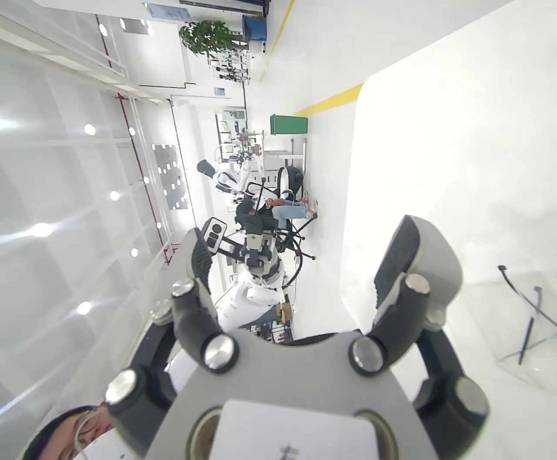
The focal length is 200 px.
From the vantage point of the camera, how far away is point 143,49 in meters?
5.379

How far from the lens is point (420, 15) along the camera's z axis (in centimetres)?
98.0

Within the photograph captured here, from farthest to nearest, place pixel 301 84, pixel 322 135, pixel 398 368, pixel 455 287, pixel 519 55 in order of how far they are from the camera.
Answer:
1. pixel 301 84
2. pixel 322 135
3. pixel 398 368
4. pixel 519 55
5. pixel 455 287

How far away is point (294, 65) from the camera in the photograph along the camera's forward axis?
2858 mm

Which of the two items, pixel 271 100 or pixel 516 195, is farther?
pixel 271 100

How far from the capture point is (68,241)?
400.2 cm

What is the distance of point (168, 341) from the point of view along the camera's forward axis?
0.237 ft

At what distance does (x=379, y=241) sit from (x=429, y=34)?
1.174 meters

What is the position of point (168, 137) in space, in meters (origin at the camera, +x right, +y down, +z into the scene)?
(-4.214, -2.578, 6.425)

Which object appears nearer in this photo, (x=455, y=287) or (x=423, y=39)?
(x=455, y=287)

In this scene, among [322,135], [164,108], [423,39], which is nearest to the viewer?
[423,39]

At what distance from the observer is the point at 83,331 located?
410.6 cm

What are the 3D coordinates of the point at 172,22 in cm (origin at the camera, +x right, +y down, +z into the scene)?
(-271.3, -426.1, 429.0)

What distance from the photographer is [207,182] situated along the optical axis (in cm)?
702.2

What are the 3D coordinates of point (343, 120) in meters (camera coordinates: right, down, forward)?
(0.440, -0.851, 1.738)

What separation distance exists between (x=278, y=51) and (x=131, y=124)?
532.0cm

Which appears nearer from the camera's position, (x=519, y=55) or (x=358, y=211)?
(x=519, y=55)

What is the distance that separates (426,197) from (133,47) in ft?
27.015

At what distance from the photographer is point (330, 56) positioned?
1871 millimetres

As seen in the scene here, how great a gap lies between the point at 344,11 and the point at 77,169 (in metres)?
5.965

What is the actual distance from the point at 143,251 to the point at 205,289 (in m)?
7.735

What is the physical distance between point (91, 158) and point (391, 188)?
22.239 feet

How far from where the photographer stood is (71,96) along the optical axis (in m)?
4.270
